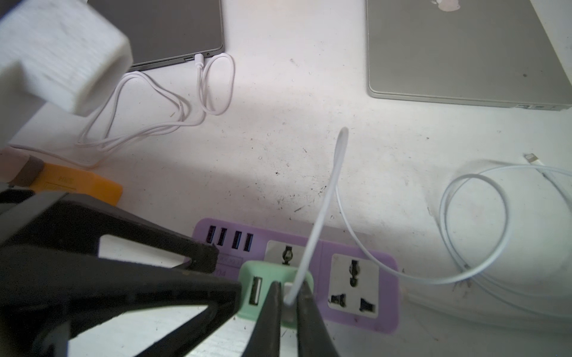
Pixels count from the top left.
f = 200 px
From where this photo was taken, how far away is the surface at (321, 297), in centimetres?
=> 14.1 centimetres
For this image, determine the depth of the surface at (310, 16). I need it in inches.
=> 11.9 inches
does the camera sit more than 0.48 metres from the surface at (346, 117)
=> Nope
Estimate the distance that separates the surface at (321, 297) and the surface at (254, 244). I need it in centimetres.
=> 5.9 centimetres
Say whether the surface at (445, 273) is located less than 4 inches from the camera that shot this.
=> Nope
